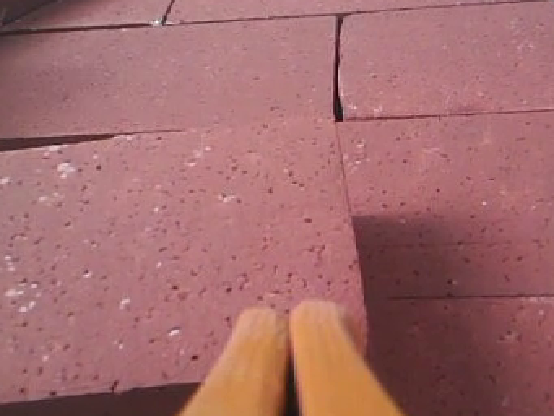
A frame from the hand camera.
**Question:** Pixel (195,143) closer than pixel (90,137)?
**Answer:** Yep.

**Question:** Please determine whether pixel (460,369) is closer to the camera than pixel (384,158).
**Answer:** Yep.

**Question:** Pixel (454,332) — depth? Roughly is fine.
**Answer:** About 0.28 meters.

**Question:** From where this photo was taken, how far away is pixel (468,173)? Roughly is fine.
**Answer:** About 0.35 meters.

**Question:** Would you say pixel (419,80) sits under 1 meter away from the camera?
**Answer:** Yep.

